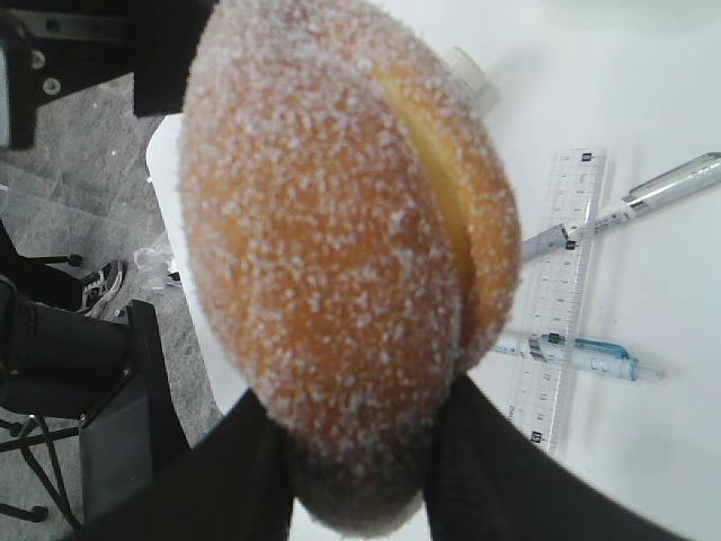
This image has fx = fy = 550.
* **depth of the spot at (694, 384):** 24.7 centimetres.
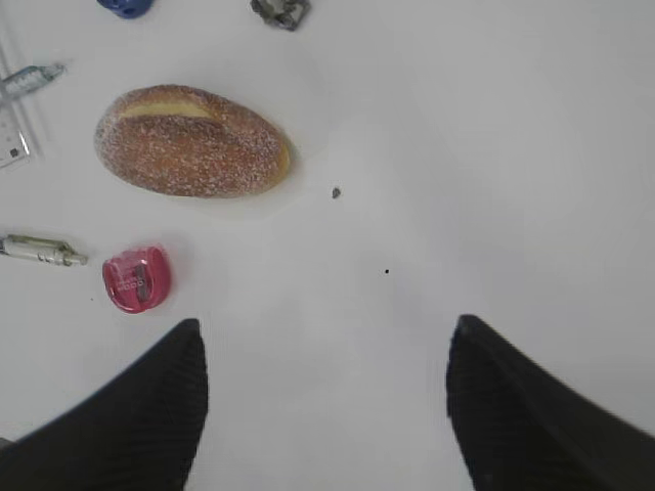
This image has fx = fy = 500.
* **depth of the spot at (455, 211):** 30.5 centimetres.
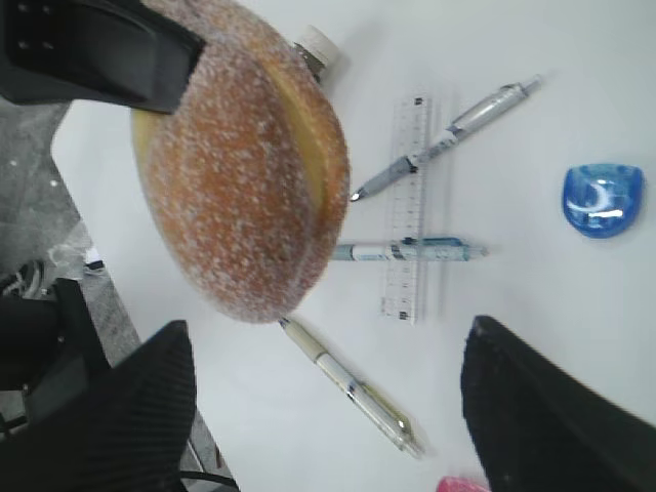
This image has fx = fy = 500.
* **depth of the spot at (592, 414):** 7.7 centimetres.
